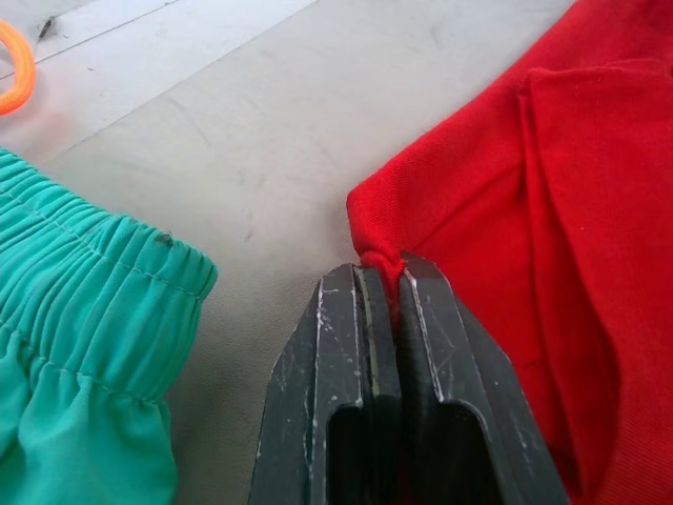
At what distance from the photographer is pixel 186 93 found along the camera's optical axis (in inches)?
5.33

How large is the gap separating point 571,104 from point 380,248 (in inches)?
3.30

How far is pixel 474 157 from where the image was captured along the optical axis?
114 mm

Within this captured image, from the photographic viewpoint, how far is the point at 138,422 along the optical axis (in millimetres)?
69

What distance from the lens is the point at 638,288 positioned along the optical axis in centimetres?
9.6

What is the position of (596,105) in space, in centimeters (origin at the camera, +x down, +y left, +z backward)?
(-4.5, -8.0, -12.7)

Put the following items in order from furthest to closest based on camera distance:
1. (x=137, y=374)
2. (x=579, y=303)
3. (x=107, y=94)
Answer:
(x=107, y=94)
(x=579, y=303)
(x=137, y=374)

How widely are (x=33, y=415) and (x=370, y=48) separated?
0.491 feet

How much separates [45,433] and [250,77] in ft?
0.39

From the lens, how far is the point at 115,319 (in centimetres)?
7.0

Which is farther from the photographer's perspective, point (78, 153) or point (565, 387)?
point (78, 153)

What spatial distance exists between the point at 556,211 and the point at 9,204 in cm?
12.8

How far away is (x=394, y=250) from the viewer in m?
0.09

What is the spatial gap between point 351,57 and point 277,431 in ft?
0.45

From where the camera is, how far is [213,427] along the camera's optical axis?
0.271 ft

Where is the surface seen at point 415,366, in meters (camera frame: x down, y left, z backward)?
(0.017, -0.012, -0.062)

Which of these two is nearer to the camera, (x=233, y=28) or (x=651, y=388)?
(x=651, y=388)

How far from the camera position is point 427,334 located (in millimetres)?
63

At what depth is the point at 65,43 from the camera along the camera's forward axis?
140 mm

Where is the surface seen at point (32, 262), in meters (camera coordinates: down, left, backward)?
(0.002, 0.056, -0.075)

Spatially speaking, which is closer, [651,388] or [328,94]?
[651,388]

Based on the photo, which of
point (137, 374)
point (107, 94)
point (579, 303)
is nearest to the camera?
point (137, 374)

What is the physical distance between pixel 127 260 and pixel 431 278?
0.180 feet
